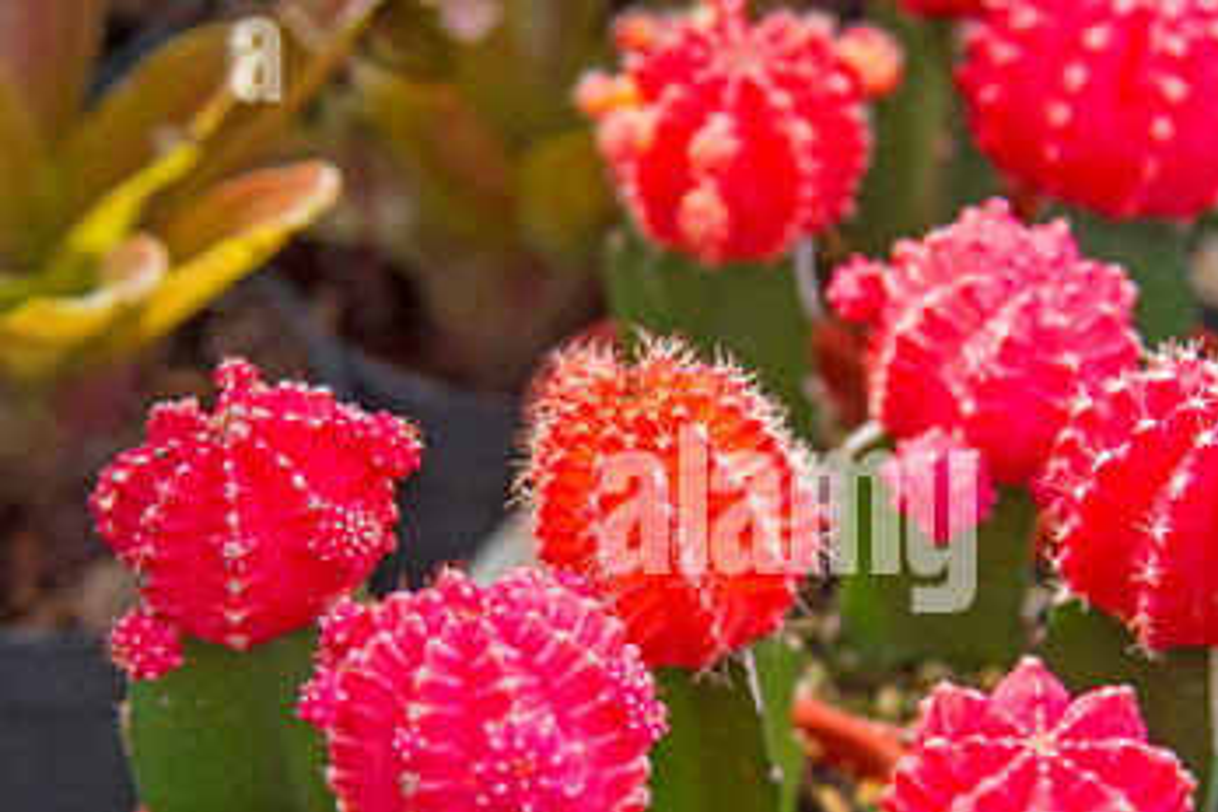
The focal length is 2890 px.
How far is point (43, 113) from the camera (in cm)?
50.1
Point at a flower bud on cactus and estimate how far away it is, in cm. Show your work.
Location: (484, 726)
Edge pixels: (309, 684), (649, 771)
Size in pixels = sqrt((649 - 309)**2 + (771 - 684)**2) = 351 px
Real size ~ 3.8 cm
Distance = focal length * real size / size in pixels = 2890 * 3.8 / 351 = 31.3 cm
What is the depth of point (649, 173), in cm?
42.6
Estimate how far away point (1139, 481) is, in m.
0.347
